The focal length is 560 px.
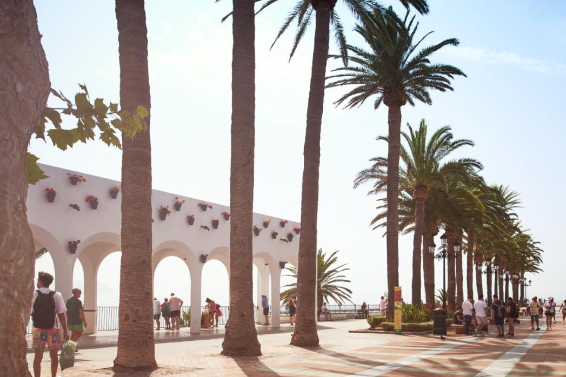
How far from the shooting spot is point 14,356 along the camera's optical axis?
10.1 ft

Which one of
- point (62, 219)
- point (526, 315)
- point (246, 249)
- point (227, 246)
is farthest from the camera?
point (526, 315)

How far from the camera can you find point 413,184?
31.5 metres

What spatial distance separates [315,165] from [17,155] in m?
14.7

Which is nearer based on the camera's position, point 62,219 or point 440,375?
point 440,375

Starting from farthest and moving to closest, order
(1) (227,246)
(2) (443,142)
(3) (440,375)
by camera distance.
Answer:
(2) (443,142) > (1) (227,246) > (3) (440,375)

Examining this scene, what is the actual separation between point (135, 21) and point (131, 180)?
10.6ft

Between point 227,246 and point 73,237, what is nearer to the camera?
point 73,237

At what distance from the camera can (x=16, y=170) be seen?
318 centimetres

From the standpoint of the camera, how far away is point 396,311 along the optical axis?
22.5m

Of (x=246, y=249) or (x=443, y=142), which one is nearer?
(x=246, y=249)

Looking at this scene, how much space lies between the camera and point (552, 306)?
30.8m

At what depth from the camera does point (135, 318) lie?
11.1 m

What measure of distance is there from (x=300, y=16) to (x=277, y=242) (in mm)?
12496

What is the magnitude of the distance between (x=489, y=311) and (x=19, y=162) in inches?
1313

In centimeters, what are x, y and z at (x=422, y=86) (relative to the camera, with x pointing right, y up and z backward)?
(689, 505, -2768)

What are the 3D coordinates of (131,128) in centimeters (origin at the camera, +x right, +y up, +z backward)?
(-130, 52, -491)

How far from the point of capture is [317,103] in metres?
18.2

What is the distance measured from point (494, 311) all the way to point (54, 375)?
59.7ft

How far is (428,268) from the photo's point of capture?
107 feet

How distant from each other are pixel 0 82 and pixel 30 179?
1.00m

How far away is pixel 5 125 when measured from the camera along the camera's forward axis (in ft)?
10.3

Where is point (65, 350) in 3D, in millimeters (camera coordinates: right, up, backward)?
(-3780, -2815, -9860)
